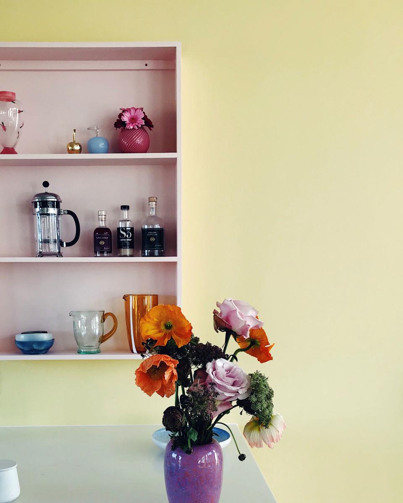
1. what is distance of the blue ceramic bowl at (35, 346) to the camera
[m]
The camera is 2.43 m from the blue ceramic bowl at (35, 346).
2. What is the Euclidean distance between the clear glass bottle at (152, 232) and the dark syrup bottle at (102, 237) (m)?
Estimated: 0.17 m.
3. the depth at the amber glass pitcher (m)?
2.44 m, roughly.
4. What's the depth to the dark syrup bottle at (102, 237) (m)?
Somewhere near 2.45 m.
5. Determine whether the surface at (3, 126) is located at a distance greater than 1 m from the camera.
yep
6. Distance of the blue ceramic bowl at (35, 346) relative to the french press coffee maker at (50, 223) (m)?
The distance is about 0.41 m.
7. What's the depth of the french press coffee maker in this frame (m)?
That's 2.46 m.
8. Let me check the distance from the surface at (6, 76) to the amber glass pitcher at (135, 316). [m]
Looks like 0.94 m.
